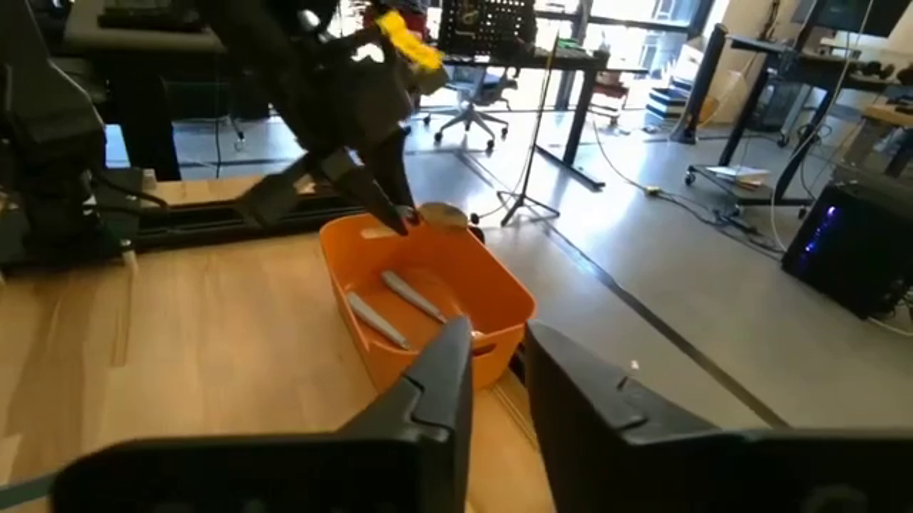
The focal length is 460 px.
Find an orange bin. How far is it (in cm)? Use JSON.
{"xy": [438, 257], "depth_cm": 51.3}
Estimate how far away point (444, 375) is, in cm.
7.3
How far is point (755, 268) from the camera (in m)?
2.41
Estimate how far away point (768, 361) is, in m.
1.80
